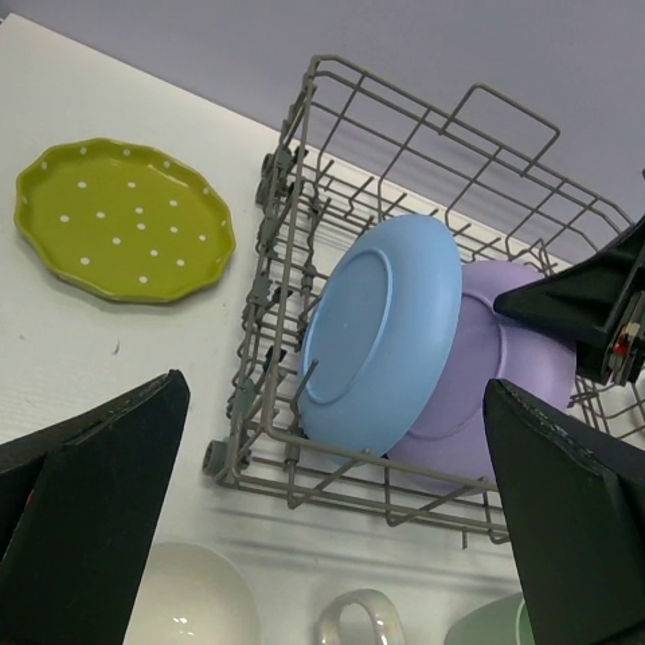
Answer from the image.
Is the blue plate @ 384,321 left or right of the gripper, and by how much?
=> 2.4 cm to the right
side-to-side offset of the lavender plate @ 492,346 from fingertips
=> 10.0 cm to the right
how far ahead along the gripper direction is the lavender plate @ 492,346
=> 14.1 cm
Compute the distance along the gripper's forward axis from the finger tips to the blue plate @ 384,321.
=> 13.8 cm
